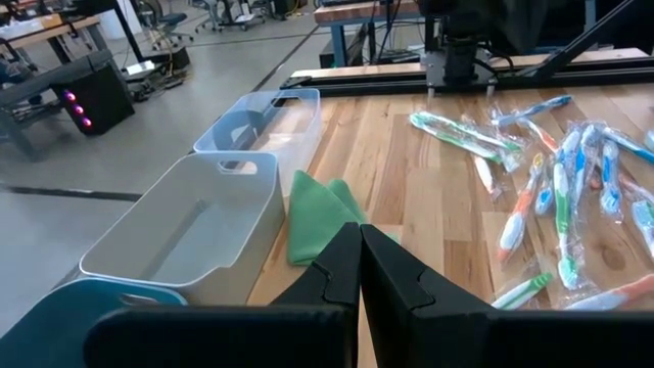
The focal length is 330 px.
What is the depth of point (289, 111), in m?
0.677
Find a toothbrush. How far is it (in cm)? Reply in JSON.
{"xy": [509, 302], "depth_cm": 28.7}
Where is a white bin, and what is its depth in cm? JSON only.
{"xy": [187, 244], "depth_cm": 40.7}
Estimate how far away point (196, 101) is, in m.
3.387
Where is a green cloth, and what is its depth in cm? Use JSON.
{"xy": [323, 208], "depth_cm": 40.1}
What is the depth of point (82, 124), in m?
3.004
